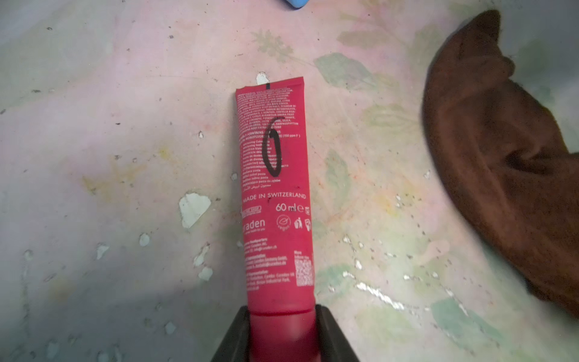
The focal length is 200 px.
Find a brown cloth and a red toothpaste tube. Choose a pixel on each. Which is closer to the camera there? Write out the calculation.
Brown cloth: pixel (507, 167), depth ≈ 14.2 cm
Red toothpaste tube: pixel (276, 209), depth ≈ 9.0 cm
Depths: 9.0 < 14.2
Closer: red toothpaste tube
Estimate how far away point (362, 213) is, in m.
0.132
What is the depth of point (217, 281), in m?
0.115
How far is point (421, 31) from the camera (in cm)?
17.5
